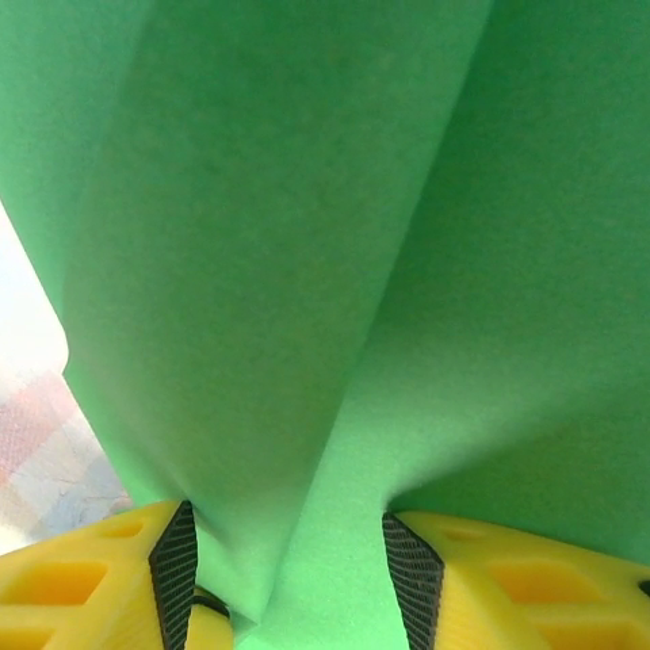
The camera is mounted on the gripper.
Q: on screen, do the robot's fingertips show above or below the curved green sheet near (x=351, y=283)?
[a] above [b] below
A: b
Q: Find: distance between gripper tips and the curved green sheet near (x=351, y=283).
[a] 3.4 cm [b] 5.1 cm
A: b
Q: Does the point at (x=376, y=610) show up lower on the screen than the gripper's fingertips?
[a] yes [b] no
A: a
